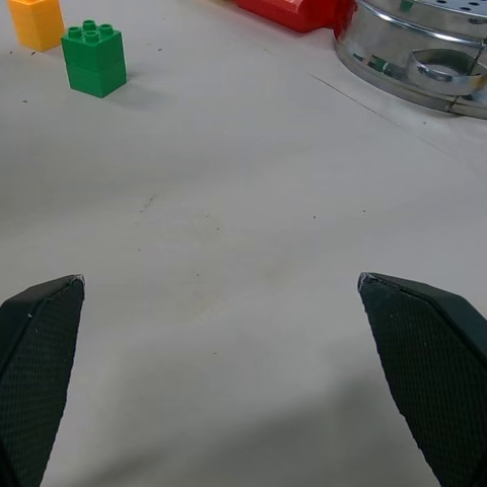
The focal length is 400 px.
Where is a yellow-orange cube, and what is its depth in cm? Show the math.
Position in the image: (36, 21)
Opposite edges: (13, 25), (64, 25)
Span in pixels = 64 - 13 = 51 px
True span ≈ 4.2 cm
Distance = focal length · true span / span in pixels = 400 · 4.2 / 51 = 32.9 cm
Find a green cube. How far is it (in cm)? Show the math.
Position in the image: (93, 61)
Opposite edges: (65, 62), (124, 55)
Span in pixels = √((124 - 65)² + (62 - 55)²) = 59 px
True span ≈ 4.2 cm
Distance = focal length · true span / span in pixels = 400 · 4.2 / 59 = 28.5 cm
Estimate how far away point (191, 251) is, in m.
0.194
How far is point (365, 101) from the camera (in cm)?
31.3
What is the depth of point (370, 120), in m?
0.292
